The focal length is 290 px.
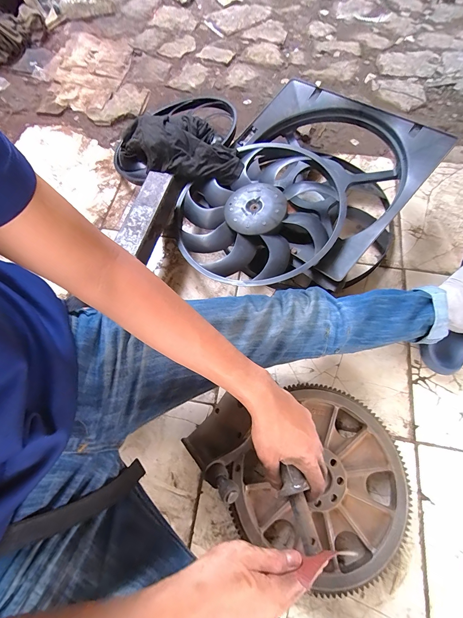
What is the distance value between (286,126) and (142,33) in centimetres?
83.8

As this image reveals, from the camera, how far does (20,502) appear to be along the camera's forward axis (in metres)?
0.277

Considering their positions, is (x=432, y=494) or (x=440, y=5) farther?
(x=440, y=5)

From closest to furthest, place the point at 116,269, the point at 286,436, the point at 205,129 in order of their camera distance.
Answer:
the point at 116,269 < the point at 286,436 < the point at 205,129

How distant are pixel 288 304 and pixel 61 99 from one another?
3.655 ft

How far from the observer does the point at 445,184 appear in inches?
32.83

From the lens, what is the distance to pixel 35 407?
0.946 feet

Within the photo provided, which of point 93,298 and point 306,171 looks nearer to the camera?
point 93,298

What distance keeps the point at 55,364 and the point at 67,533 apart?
183 mm

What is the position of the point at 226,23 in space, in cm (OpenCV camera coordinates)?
(-2.0, -115.8, 117.4)

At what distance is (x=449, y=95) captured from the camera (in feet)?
3.307

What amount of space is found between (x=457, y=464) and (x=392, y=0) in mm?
1625

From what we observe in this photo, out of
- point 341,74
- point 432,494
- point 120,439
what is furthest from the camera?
point 341,74

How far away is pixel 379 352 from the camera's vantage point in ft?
2.144

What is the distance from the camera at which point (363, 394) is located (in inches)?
24.20

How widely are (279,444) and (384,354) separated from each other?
1.425ft

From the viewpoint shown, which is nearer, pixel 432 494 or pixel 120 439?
pixel 120 439

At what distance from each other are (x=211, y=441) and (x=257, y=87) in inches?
45.95

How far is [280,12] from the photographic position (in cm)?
121.5

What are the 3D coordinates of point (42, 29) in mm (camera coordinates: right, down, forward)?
(-718, -1061, 1099)

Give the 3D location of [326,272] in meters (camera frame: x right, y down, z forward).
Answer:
(0.204, -0.079, 0.623)

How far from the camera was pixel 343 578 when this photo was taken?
453mm

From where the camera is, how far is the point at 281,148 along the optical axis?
746 millimetres
